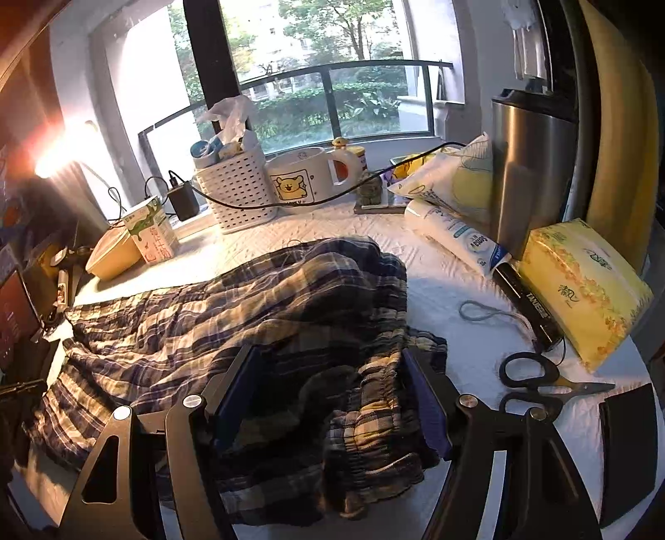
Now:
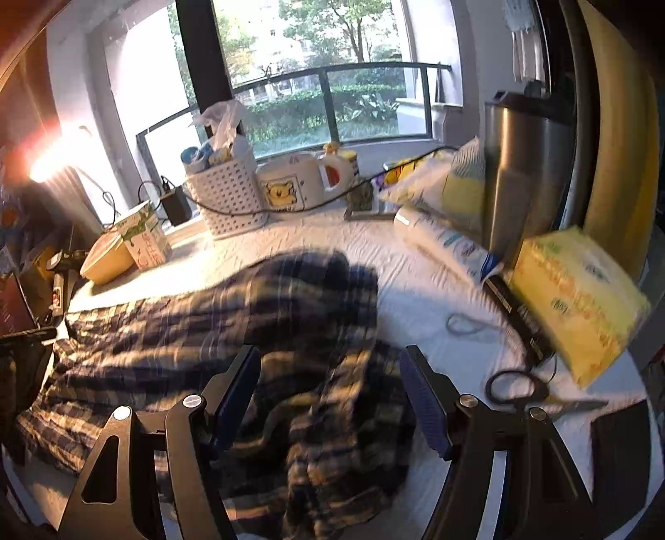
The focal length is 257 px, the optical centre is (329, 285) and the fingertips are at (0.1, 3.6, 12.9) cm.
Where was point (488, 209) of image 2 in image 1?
[496, 202]
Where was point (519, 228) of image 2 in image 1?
[526, 220]
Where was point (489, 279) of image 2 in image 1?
[499, 268]
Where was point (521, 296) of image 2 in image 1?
[530, 285]
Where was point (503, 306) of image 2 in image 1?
[513, 293]
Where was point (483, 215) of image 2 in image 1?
[491, 207]
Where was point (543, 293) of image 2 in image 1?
[551, 280]
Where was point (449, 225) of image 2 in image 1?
[459, 217]
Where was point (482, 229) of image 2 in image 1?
[490, 221]
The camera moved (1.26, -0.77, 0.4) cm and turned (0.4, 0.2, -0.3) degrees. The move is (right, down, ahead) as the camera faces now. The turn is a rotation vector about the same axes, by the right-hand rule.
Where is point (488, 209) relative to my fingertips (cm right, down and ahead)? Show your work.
Match in image 1: (496, 202)
Lens distortion: too large to triangulate
Depth ≈ 20.3 cm
Right of the camera ≈ 15.2 cm
Down from the camera ≈ -7.2 cm
Offset = (right, down, depth) - fingertips = (15.2, -7.2, 20.3) - (0.1, 3.6, 12.9) = (15.1, -10.8, 7.4) cm
Between the fingers? no
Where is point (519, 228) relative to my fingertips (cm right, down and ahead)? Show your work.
Match in image 1: (526, 220)
Lens distortion: too large to triangulate
Depth ≈ 17.7 cm
Right of the camera ≈ 16.8 cm
Down from the camera ≈ -5.0 cm
Offset = (right, down, depth) - fingertips = (16.8, -5.0, 17.7) - (0.1, 3.6, 12.9) = (16.7, -8.6, 4.8) cm
Between the fingers? no
